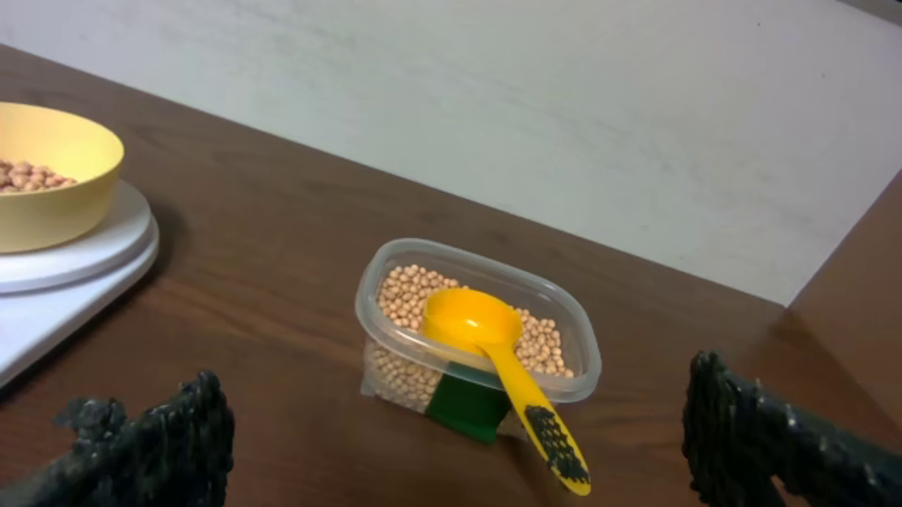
the white scale at [66, 279] fingertip range: 0.28 m
the bright yellow scoop at [471, 321] depth along approach from the jaw tips: 0.19 m
lateral correction for the pale yellow bowl at [54, 140]: left
the pale yellow bowl at [54, 140] approach depth from the fingertips: 0.24 m
up-down alignment to the pale yellow bowl at [54, 140], tool frame: 0.01 m up
